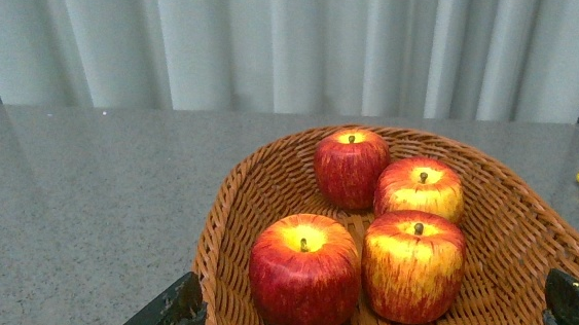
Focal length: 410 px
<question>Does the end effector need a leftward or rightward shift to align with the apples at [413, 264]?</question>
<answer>Right.</answer>
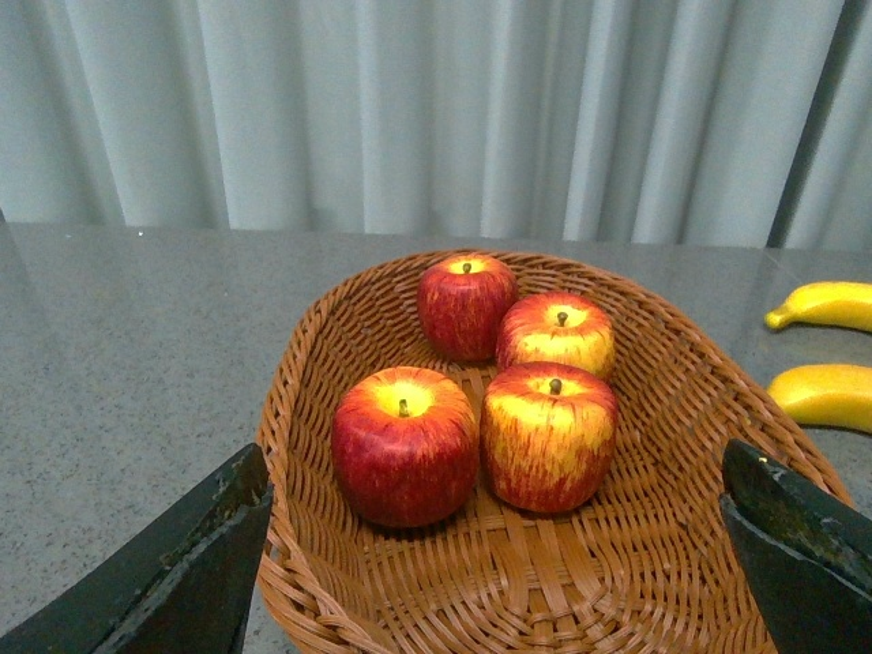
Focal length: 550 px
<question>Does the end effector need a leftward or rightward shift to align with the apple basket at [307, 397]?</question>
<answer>Left.</answer>
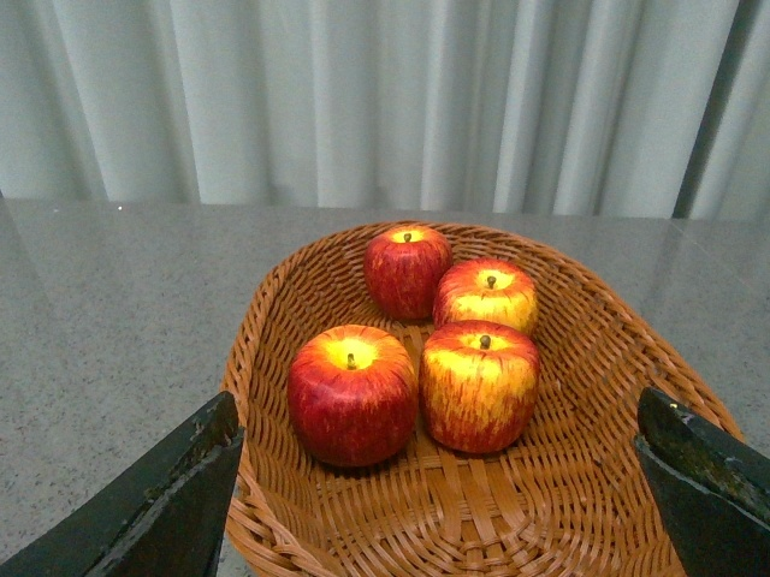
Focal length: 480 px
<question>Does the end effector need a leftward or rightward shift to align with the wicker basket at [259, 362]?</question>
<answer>Left.</answer>
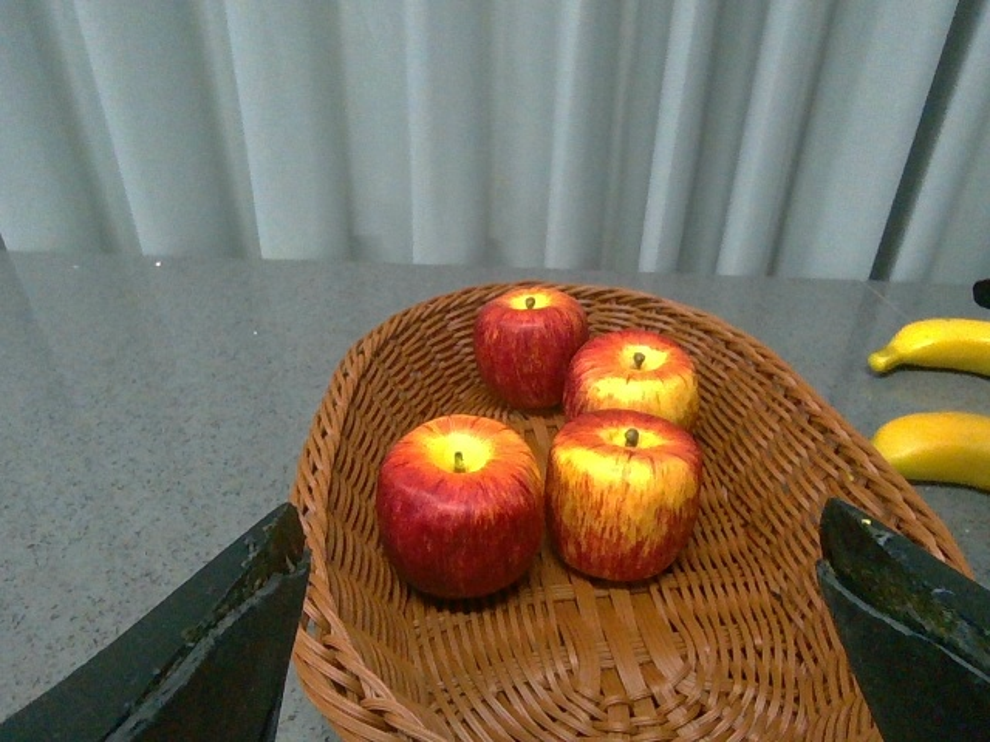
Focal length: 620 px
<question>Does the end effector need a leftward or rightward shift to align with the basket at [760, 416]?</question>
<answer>Right.</answer>
